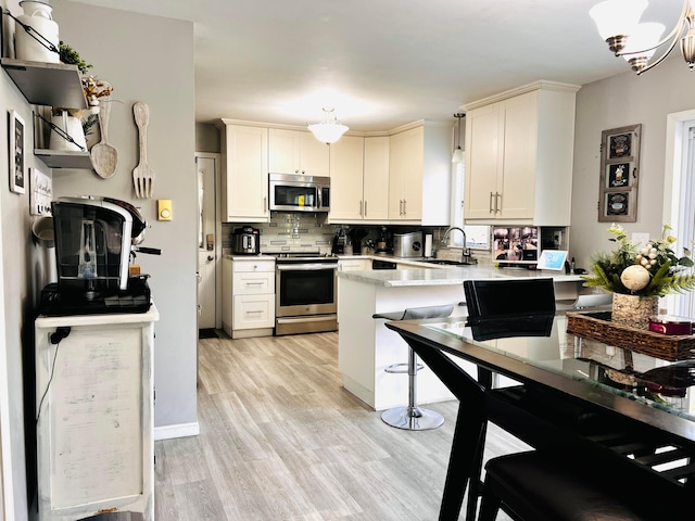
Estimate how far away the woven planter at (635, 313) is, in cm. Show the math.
Edges: (611, 311), (658, 311)
Actual span ≈ 15.8 cm
Span in pixels = 658 - 611 = 47 px
Focal length ≈ 510 px
Distance from the camera = focal length · actual span / span in pixels = 510 · 15.8 / 47 = 171.4 cm
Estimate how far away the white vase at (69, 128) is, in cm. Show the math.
Edges: (65, 111), (65, 151)
Actual span ≈ 17.9 cm
Span in pixels = 151 - 111 = 40 px
Distance from the camera = focal length · actual span / span in pixels = 510 · 17.9 / 40 = 228.2 cm
